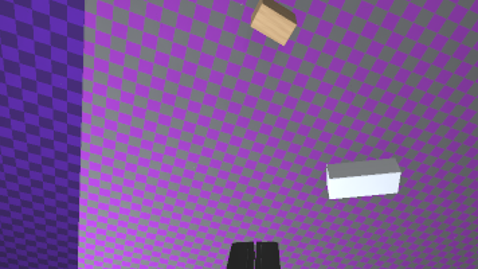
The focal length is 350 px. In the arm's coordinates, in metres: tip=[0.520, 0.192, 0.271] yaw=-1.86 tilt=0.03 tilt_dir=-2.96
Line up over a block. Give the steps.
Block: at (273, 20)
Where the gripper would land: (262, 24)
Gap right in the picture ≈ 0.009 m
Gap up in the picture ≈ 0.012 m
Picture right, in the arm's axes = (cos(yaw), sin(yaw)) = (cos(-1.86), sin(-1.86)) = (-0.285, -0.958)
Picture up, in the arm's axes = (-sin(yaw), cos(yaw)) = (0.958, -0.285)
Move = gap right × picture right + gap up × picture up = 0.009 × (-0.285, -0.958) + 0.012 × (0.958, -0.285) = (0.009, -0.012) m
Target = tip + move = (0.520, 0.192) + (0.009, -0.012) = (0.529, 0.180) m
Distance to move = √(0.009² + (-0.012)²) = 0.015 m
Lined up to begin with (within 0.02 m)? 0.015 < 0.02, so yes
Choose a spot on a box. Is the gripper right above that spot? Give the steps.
Box: at (363, 178)
Where the gripper would land: (262, 24)
Gap right in the picture ≈ 0.113 m
Gap up in the picture ≈ -0.172 m
Picture right, in the arm's axes = (cos(yaw), sin(yaw)) = (cos(-1.86), sin(-1.86)) = (-0.285, -0.958)
Picture up, in the arm's axes = (-sin(yaw), cos(yaw)) = (0.958, -0.285)
Move = gap right × picture right + gap up × picture up = 0.113 × (-0.285, -0.958) + (-0.172) × (0.958, -0.285) = (-0.197, -0.059) m
Target = tip + move = (0.520, 0.192) + (-0.197, -0.059) = (0.323, 0.133) m
Distance to move = √((-0.197)² + (-0.059)²) = 0.206 m
Lined up (within 0.02 m)? 0.206 ≥ 0.02, so no
